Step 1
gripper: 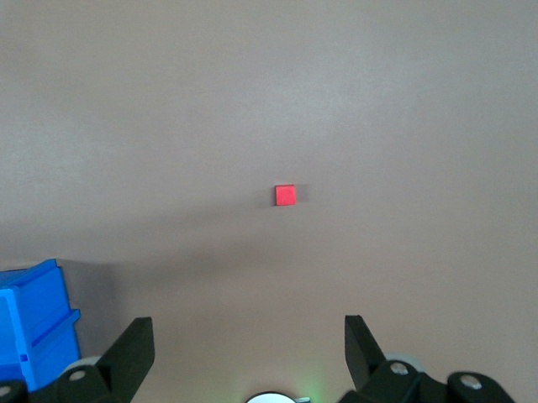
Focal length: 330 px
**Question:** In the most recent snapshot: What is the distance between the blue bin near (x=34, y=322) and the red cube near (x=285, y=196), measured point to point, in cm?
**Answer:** 50.3

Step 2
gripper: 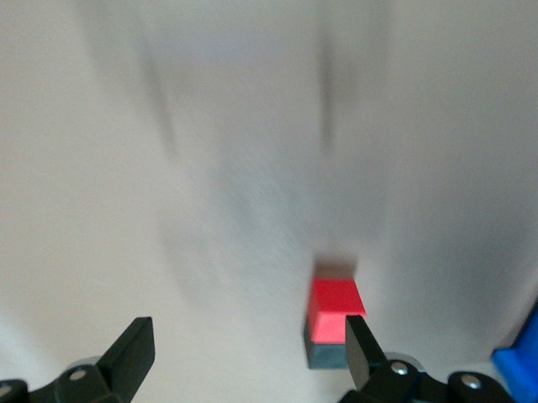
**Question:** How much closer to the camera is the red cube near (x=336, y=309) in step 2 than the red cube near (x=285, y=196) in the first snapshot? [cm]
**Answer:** 39.2

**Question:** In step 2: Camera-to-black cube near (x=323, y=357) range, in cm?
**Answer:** 25.4

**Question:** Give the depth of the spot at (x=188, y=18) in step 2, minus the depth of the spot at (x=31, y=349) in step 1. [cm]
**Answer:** -38.3

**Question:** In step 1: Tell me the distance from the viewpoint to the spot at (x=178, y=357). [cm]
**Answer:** 71.0

